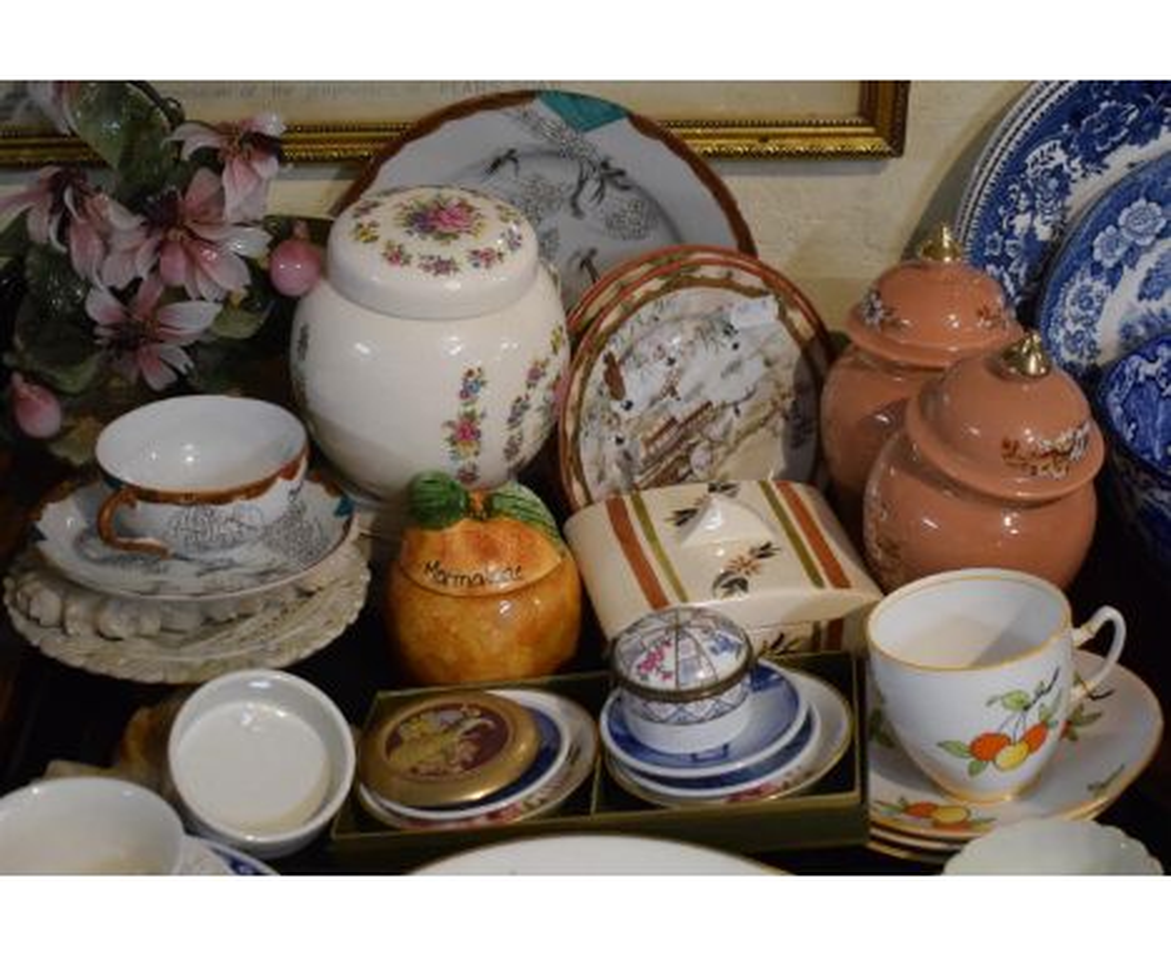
Determine whether the floral ginger jar at pixel (429, 341) is narrower than 0.3 ft.
Options: Yes | No
Answer:
No
Estimate how far from the lens the saucer at pixel (191, 574) is.
Options: 8 ft | 13 ft | 4 ft
Answer:
4 ft
